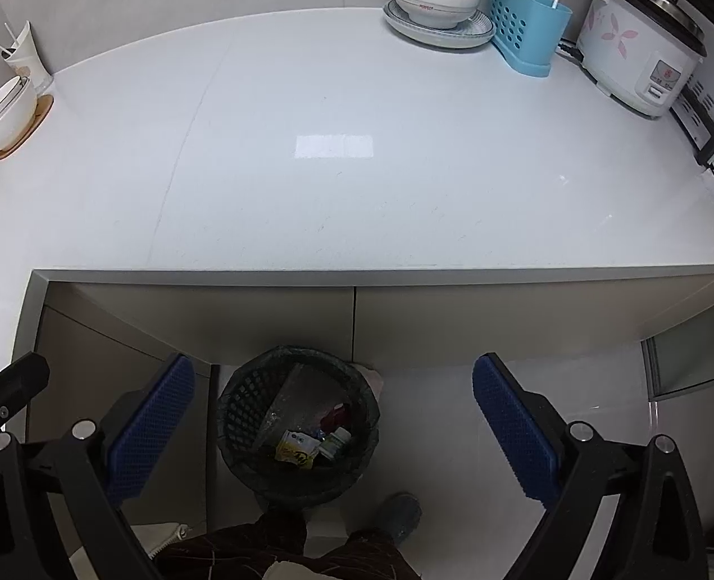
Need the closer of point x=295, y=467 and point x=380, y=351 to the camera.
Point x=295, y=467.
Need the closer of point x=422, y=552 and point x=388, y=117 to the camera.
Point x=388, y=117.
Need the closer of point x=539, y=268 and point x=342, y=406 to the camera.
Point x=539, y=268.
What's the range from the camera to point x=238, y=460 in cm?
Approximately 52.1 cm.
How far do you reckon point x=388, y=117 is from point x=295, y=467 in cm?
Approximately 61.2 cm.
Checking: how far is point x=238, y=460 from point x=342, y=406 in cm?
Approximately 27.2 cm.
